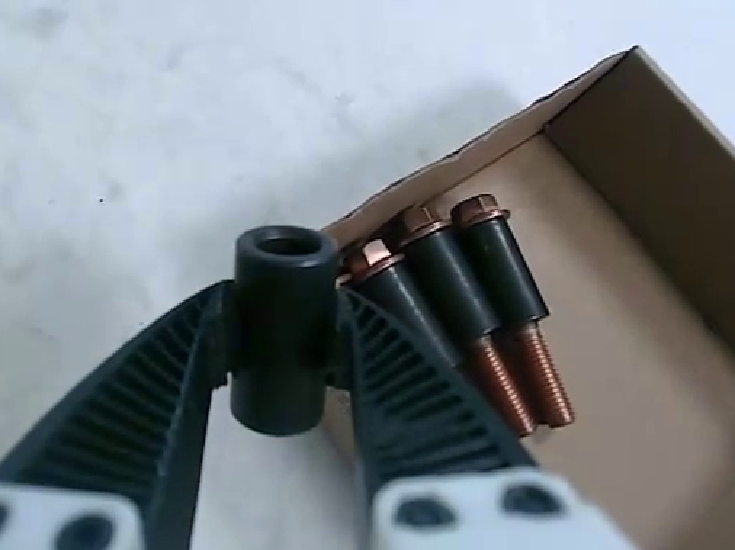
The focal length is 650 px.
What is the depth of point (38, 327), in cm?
18.4
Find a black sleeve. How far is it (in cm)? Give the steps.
Location: (281, 335)
Edges: (278, 436), (289, 227)
Size in pixels = √((289 − 278)² + (436 − 227)²) = 209 px
Real size ≈ 4.2 cm
Distance from the camera = focal length × real size / size in pixels = 650 × 4.2 / 209 = 13.1 cm
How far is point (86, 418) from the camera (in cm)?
9.2
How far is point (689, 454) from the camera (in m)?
0.217
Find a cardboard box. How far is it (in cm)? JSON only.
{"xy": [648, 192], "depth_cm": 23.8}
